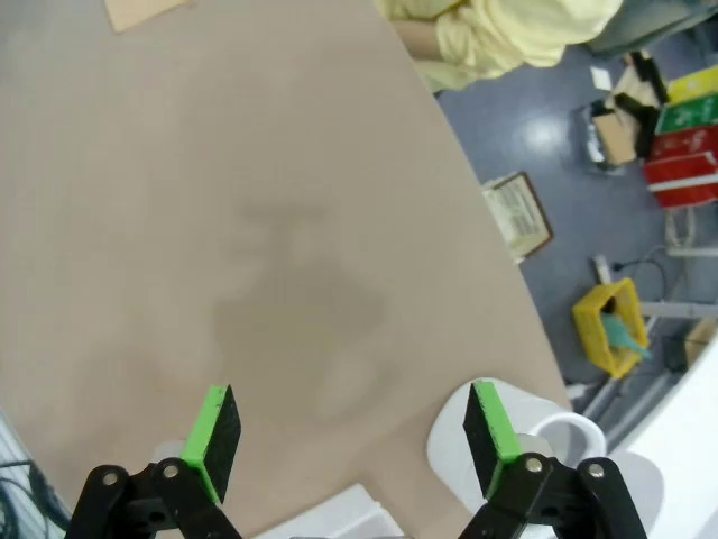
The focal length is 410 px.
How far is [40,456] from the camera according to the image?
0.319 m

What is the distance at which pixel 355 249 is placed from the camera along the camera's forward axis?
39.9cm

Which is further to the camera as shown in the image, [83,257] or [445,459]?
[445,459]

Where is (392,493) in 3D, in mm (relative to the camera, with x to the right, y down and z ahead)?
(38, 243, 418)

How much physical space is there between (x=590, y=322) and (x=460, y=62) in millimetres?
1325

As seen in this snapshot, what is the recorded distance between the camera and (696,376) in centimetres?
59.6

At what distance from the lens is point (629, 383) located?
5.535 ft

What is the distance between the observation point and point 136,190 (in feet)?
1.127

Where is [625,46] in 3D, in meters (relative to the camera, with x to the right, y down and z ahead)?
(1.261, -1.097, 1.408)

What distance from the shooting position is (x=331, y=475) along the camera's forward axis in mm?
400

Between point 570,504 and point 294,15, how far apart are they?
1.522ft

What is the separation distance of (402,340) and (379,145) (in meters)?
0.201

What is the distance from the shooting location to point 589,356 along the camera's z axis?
1582mm

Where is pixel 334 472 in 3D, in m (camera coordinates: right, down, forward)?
(-0.026, 0.206, 0.402)

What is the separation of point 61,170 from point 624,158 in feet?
6.229

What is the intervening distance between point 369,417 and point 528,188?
1.116 meters

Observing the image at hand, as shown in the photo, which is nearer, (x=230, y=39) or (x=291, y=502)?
(x=230, y=39)

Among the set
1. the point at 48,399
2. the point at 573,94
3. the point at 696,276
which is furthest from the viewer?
the point at 696,276

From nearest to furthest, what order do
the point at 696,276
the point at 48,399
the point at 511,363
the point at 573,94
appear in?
the point at 48,399 → the point at 511,363 → the point at 573,94 → the point at 696,276

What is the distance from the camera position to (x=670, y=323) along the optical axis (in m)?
1.765

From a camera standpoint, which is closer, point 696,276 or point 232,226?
point 232,226

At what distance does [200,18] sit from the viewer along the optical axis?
1.139ft

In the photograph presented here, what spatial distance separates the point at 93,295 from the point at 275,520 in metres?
0.302
